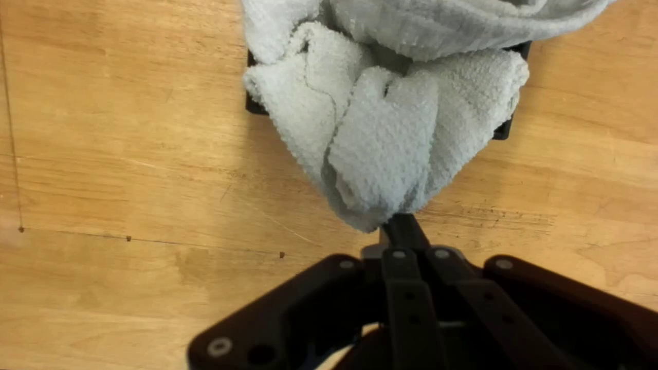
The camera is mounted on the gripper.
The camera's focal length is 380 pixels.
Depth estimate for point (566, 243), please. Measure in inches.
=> 14.6 inches
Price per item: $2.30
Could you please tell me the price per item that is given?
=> $2.30 per item
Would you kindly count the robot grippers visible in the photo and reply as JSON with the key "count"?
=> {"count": 1}
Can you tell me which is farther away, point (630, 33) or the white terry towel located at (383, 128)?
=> point (630, 33)
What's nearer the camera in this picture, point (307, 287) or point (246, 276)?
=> point (307, 287)
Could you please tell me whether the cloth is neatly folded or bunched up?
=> Bunched up
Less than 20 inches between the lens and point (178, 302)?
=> yes
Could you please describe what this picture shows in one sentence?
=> A black robotic gripper is holding the end of a whitish terry towel that is draped over a dark object on a light wooden surface.
